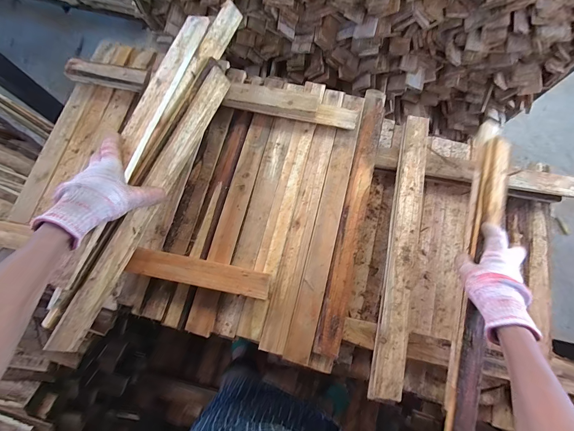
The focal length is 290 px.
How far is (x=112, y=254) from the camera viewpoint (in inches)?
16.90

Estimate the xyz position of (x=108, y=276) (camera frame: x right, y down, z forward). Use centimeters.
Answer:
(-26.3, 9.0, 43.1)

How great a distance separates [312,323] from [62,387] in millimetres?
1165

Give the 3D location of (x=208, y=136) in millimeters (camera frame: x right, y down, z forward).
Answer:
(-152, -152, 565)

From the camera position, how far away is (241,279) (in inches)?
18.16

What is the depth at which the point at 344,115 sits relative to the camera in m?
0.556

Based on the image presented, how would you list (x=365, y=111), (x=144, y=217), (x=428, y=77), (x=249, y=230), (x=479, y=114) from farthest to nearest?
(x=479, y=114) → (x=428, y=77) → (x=365, y=111) → (x=249, y=230) → (x=144, y=217)

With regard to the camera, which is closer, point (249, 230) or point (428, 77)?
point (249, 230)

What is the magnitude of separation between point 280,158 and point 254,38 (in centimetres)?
89.1

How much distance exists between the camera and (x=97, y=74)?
550 mm

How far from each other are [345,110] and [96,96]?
19.55 inches

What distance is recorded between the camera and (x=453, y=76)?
46.43 inches

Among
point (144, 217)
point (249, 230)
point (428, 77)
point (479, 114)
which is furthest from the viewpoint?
point (479, 114)

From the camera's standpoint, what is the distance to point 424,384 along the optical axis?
0.494 metres

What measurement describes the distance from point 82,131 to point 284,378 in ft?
3.775

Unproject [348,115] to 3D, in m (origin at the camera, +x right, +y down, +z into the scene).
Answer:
(0.117, -0.191, 0.556)

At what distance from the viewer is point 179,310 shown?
48.6 cm

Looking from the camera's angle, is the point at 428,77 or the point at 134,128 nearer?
the point at 134,128

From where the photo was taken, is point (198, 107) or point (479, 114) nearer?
point (198, 107)

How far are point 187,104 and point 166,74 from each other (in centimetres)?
6.0

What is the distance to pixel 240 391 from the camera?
68.6 centimetres

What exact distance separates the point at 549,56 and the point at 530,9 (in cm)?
26.1

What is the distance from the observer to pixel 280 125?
56.7cm
